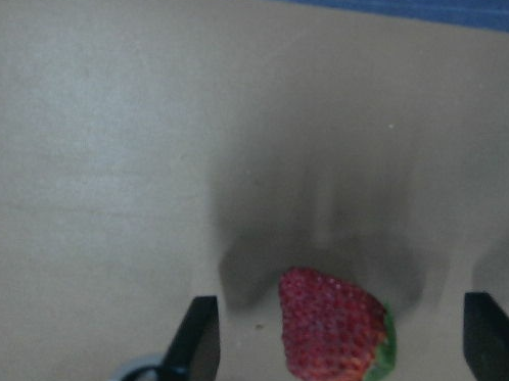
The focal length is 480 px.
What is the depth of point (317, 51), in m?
0.128
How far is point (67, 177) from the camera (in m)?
0.141
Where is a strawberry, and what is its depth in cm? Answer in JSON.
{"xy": [338, 331], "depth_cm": 12.8}
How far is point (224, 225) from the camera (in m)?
0.146
